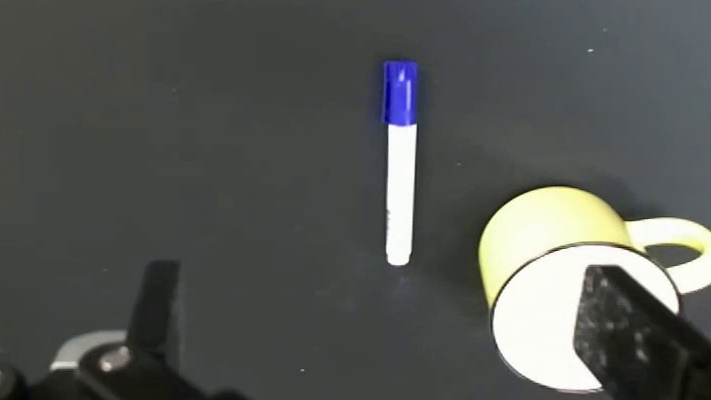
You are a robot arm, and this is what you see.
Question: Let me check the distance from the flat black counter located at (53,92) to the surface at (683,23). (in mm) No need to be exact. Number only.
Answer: 369

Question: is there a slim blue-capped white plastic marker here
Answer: yes

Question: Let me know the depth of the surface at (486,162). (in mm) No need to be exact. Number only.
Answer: 465

